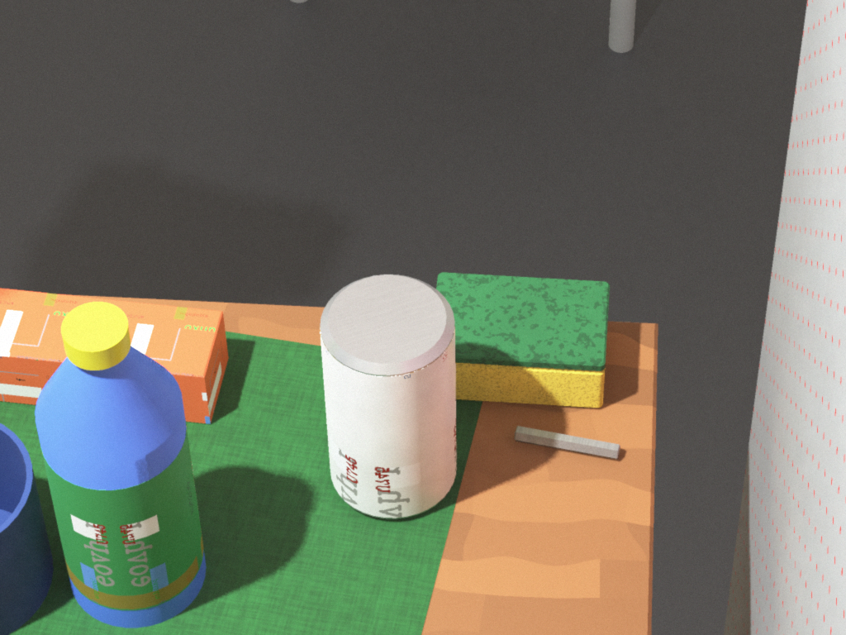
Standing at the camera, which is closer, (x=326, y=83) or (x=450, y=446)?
(x=450, y=446)

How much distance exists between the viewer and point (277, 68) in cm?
273.9

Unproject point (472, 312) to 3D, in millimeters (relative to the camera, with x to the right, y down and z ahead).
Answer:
(27, -2, 1301)

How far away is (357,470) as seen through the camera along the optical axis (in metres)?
1.229

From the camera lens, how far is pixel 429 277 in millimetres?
2521

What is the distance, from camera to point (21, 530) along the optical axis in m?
1.175

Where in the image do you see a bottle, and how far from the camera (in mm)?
[120, 475], 1123 mm

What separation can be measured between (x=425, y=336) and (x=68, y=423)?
180mm

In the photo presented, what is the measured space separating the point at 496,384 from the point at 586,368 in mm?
51

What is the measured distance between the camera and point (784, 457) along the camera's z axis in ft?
3.878

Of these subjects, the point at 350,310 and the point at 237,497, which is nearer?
the point at 350,310

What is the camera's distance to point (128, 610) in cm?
120.3

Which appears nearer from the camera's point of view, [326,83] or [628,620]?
[628,620]

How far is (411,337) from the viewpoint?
1.177 metres

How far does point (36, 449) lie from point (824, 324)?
468 mm

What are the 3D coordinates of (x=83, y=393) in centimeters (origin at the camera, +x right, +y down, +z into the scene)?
(-15.5, 3.5, 110.7)

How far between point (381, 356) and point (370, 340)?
1.2cm

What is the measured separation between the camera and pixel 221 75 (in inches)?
107.58
